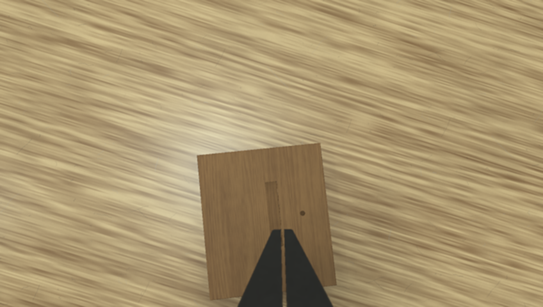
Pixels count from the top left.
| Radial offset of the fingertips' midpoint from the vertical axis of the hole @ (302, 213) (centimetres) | 3 cm |
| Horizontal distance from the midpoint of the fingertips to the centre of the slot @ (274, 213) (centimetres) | 1 cm |
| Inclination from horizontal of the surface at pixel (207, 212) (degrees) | 0 deg |
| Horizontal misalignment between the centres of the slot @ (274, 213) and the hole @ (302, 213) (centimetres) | 2 cm |
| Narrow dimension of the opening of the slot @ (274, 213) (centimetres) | 1 cm |
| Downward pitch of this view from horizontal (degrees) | 85 deg |
